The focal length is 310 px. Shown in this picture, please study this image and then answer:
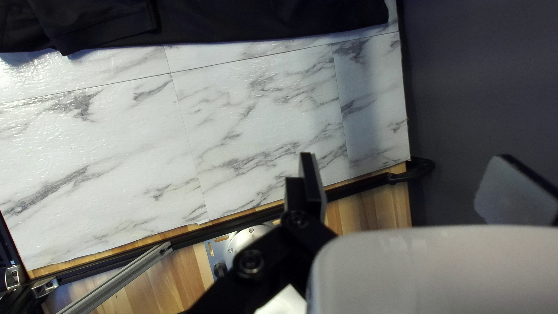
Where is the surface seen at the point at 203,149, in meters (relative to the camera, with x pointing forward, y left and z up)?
(0.555, 0.122, 0.017)

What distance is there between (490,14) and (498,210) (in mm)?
508

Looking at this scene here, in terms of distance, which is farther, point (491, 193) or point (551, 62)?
point (551, 62)

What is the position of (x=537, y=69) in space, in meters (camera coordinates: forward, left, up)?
(0.456, -0.398, 0.134)

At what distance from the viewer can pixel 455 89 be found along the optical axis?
581 millimetres

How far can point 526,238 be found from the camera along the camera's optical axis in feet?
0.25

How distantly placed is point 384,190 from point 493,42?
1.116 ft

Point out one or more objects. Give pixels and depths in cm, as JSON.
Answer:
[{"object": "black t-shirt", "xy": [261, 20], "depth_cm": 53.8}]

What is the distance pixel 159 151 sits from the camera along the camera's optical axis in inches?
21.04

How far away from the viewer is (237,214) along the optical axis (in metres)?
0.59

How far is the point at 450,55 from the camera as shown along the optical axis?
0.57 m

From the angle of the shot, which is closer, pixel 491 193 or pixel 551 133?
pixel 491 193

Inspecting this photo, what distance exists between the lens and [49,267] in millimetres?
516

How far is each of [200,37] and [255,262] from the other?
0.50m

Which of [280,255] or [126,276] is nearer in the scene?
[280,255]

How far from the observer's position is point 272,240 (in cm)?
10.4

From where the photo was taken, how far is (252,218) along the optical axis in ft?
1.98

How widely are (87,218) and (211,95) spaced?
0.974ft
